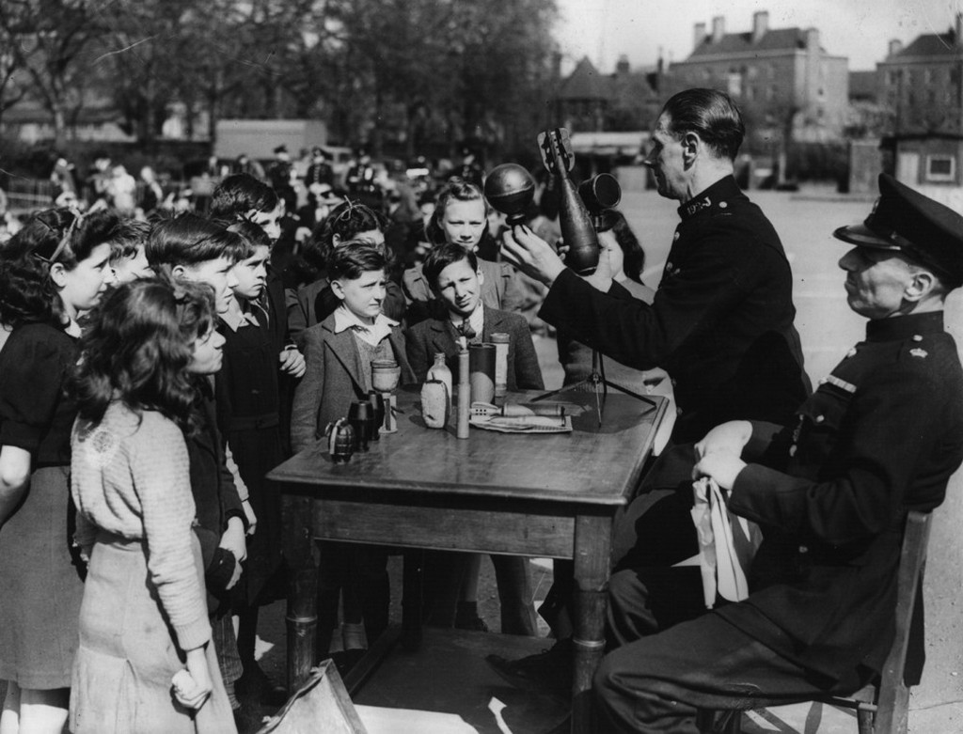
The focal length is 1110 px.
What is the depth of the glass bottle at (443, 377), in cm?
363.1
